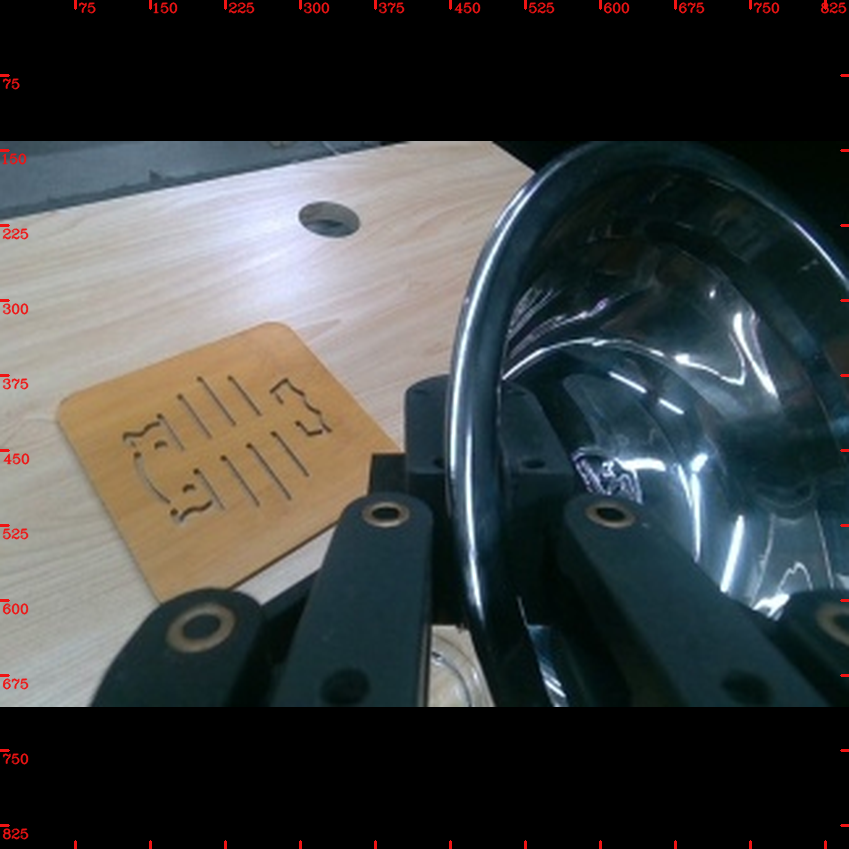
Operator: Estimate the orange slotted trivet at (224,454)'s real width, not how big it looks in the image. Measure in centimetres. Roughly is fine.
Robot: 14 cm
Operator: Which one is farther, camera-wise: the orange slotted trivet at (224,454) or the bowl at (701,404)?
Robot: the orange slotted trivet
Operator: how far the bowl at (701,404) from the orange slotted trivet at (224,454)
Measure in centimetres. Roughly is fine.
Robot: 23 cm
